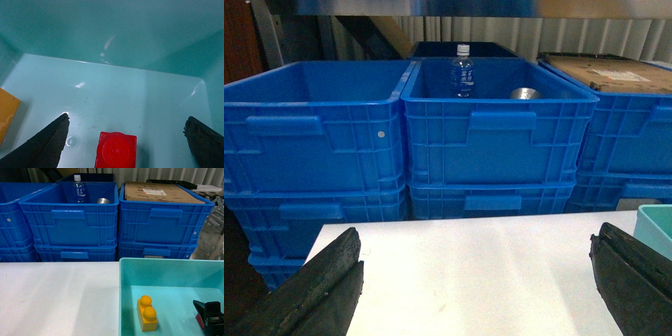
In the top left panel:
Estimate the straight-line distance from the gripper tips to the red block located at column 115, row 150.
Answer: about 0.022 m
